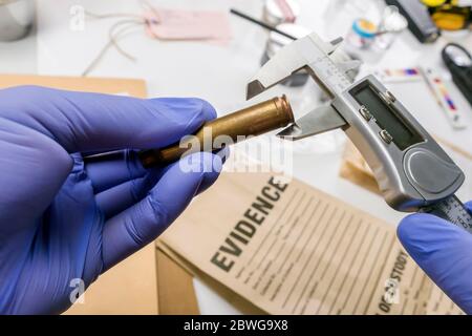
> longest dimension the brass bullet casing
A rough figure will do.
I'd guess 6 cm.
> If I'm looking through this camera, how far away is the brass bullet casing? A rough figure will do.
25 cm, roughly.
